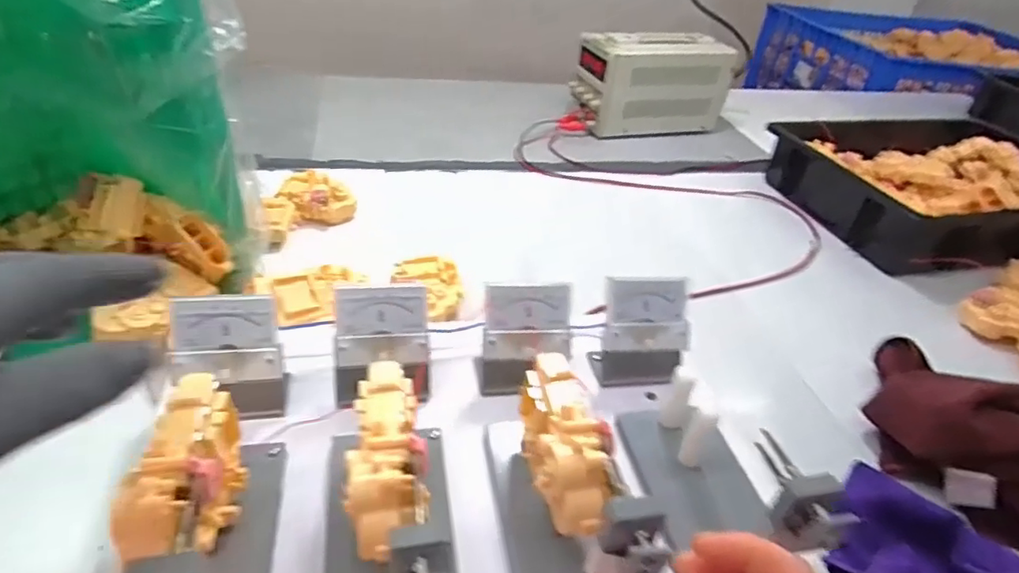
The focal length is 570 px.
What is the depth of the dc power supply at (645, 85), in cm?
102.2
